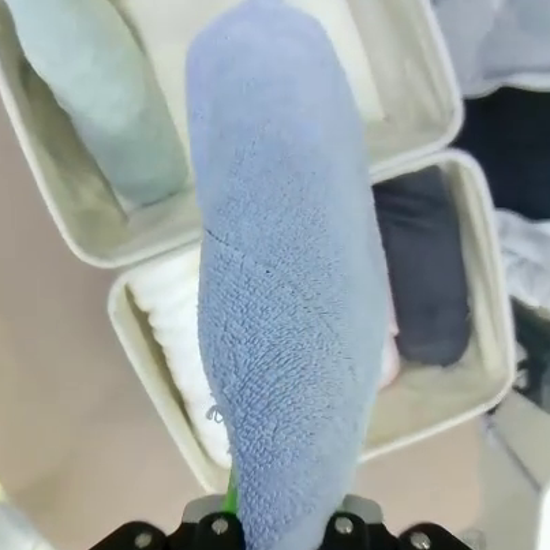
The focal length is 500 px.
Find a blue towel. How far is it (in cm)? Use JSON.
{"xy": [292, 310], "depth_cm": 12.6}
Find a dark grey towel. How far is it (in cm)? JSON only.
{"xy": [416, 214], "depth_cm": 38.4}
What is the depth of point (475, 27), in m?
0.391
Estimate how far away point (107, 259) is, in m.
0.314
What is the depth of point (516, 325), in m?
1.319
